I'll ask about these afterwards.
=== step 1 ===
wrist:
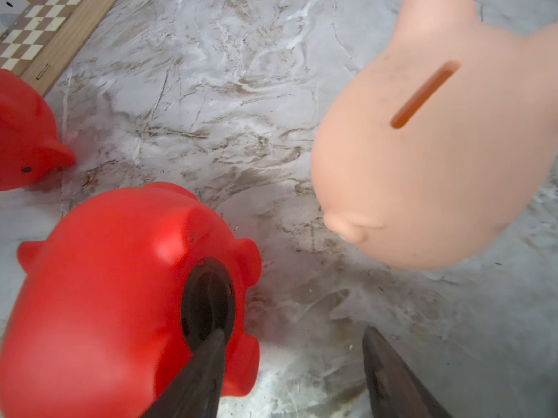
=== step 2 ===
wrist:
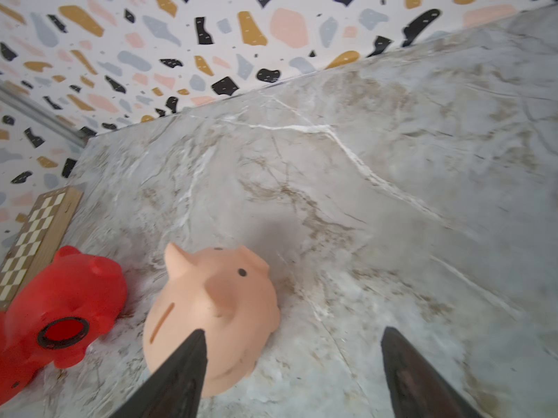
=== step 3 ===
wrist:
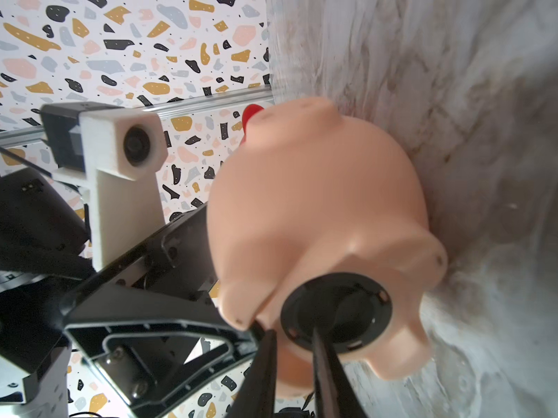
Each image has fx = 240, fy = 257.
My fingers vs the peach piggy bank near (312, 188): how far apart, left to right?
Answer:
0.5 cm right
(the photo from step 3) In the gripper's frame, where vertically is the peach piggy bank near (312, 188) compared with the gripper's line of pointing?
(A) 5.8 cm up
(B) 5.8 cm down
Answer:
(A) 5.8 cm up
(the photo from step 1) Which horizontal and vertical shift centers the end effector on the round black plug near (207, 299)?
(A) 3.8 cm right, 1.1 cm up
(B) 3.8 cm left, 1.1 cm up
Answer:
(B) 3.8 cm left, 1.1 cm up
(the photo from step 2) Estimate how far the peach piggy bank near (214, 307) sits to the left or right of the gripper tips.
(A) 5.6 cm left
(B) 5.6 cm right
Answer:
(A) 5.6 cm left
